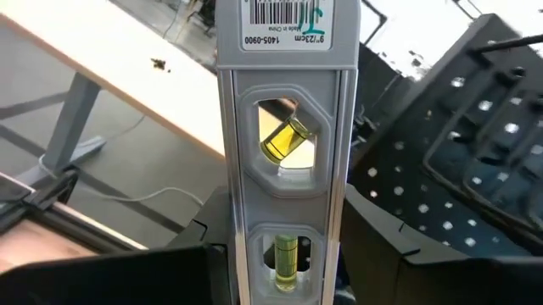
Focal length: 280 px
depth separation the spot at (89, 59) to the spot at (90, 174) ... 21 in.
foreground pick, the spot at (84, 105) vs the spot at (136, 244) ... The spot at (136, 244).
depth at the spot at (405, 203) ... 8 in.
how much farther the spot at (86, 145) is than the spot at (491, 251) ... 45 in.
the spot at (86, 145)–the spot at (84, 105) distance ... 16 in.
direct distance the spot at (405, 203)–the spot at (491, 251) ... 4 in.
